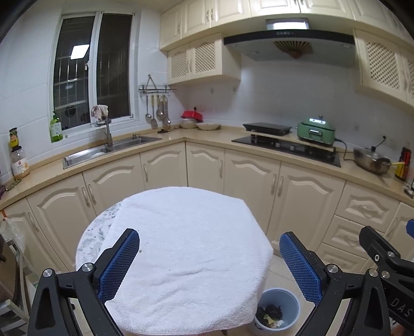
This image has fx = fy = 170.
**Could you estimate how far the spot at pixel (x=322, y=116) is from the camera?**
115.7 centimeters

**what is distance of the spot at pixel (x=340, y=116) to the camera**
104.2 centimeters

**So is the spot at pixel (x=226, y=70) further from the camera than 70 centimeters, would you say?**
yes

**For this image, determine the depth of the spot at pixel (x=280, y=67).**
127.6 centimeters

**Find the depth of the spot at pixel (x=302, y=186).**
93.3 centimeters

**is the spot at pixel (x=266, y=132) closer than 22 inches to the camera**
no

